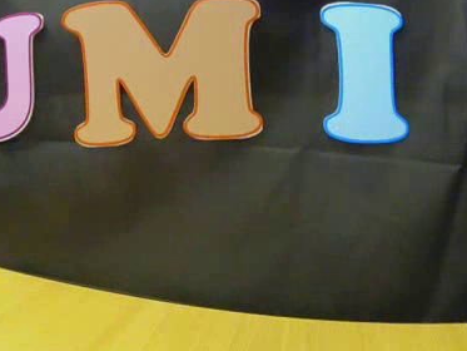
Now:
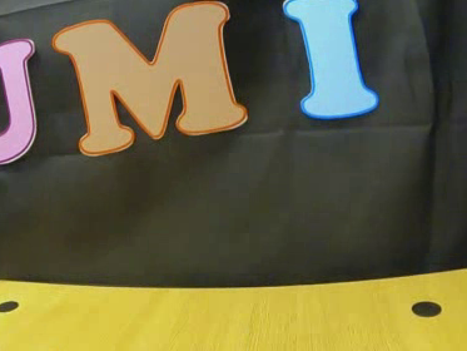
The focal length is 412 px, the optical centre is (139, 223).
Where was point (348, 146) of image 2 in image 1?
[367, 174]
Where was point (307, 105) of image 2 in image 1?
[330, 124]
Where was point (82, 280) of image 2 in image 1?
[57, 277]
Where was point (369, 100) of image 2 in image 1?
[399, 129]
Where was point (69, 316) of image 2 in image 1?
[40, 313]
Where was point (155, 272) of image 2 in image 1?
[135, 280]
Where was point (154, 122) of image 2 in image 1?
[160, 119]
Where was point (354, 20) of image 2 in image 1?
[396, 39]
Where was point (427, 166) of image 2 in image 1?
[447, 207]
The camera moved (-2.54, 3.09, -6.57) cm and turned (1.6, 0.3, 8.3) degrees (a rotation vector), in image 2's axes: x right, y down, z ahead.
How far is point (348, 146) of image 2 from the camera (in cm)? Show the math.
Same point in image 1: (367, 174)
Lens distortion: too large to triangulate
Depth ≈ 67.2 cm
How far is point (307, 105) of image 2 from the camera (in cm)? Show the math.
Same point in image 1: (330, 124)
Lens distortion: too large to triangulate
Depth ≈ 67.5 cm
